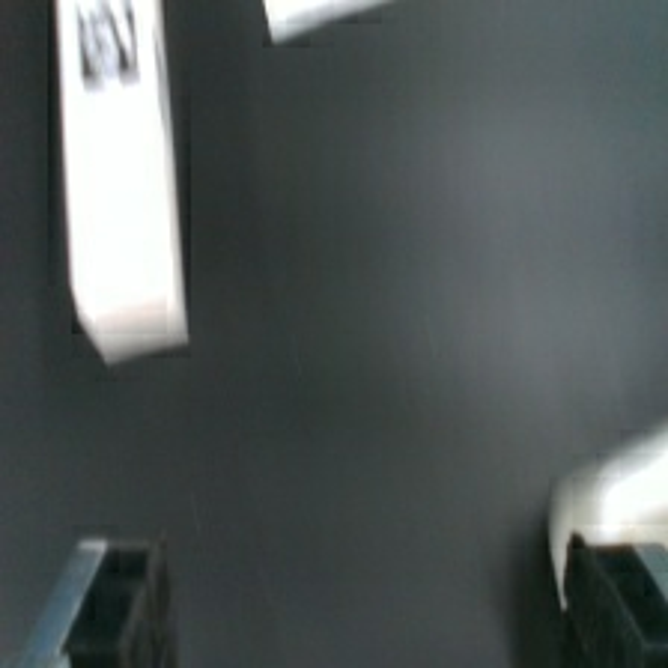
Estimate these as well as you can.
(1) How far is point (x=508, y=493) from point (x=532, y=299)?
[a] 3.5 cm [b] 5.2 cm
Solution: [b] 5.2 cm
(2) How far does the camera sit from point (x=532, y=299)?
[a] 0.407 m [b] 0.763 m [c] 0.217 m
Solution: [c] 0.217 m
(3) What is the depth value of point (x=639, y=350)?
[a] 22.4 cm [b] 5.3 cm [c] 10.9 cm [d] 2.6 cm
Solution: [a] 22.4 cm
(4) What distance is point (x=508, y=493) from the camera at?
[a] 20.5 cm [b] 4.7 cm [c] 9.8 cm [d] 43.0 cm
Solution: [a] 20.5 cm
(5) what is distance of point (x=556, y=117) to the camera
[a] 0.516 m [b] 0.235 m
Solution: [b] 0.235 m
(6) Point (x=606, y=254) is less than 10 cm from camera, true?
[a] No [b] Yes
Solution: [a] No
